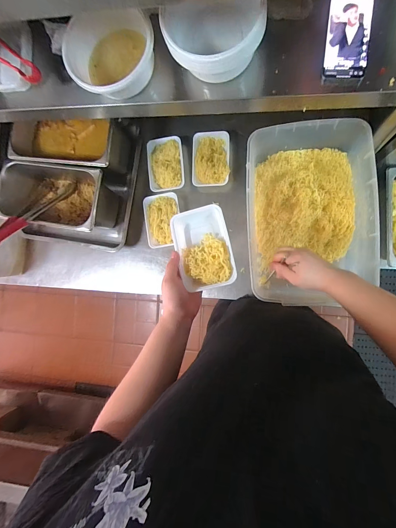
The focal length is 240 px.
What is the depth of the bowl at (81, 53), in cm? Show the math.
Opposite edges: (61, 54), (154, 55)
True size: about 17.7 cm
Size in pixels = sqrt((154 - 61)^2 + (55 - 54)^2) = 93 px
Depth = focal length * true size / size in pixels = 240 * 17.7 / 93 = 45.7 cm
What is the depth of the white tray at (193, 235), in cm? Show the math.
Opposite edges: (194, 208), (213, 287)
True size: about 16.8 cm
Size in pixels = sqrt((213 - 194)^2 + (287 - 208)^2) = 81 px
Depth = focal length * true size / size in pixels = 240 * 16.8 / 81 = 49.8 cm
